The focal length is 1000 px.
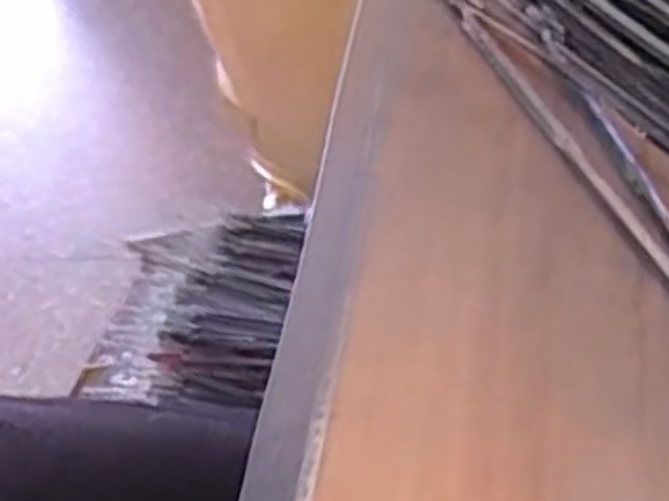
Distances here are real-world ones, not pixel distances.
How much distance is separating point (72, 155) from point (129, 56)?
0.167 m

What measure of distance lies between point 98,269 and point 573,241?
0.962 m

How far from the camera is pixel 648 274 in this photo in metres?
0.266

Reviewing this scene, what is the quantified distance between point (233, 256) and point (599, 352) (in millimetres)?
719

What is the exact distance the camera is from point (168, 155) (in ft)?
4.341

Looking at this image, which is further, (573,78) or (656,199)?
(573,78)

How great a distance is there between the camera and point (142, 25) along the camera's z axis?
1.457 m

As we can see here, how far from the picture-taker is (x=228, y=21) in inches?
36.62

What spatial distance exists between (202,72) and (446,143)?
1.076 metres

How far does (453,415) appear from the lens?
251 mm

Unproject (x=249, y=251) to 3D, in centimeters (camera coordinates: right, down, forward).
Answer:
(-7.3, 0.2, 95.4)

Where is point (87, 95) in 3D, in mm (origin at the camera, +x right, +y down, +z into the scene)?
(-310, -200, 1419)

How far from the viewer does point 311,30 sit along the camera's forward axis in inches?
34.20

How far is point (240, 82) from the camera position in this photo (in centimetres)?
101.4

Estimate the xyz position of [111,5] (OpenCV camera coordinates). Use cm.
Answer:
(-30.1, -34.3, 153.4)

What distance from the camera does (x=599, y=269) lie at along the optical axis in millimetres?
270

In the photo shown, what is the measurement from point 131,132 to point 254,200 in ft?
0.765

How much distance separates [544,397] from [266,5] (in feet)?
2.205

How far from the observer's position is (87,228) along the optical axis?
1.215 metres
